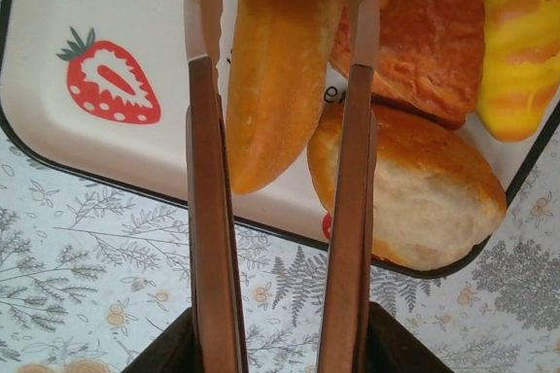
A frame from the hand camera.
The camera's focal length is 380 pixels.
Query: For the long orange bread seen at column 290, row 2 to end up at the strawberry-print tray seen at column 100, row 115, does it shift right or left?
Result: left
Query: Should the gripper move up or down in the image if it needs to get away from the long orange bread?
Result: down
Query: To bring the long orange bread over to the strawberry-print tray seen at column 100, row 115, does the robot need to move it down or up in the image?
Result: down
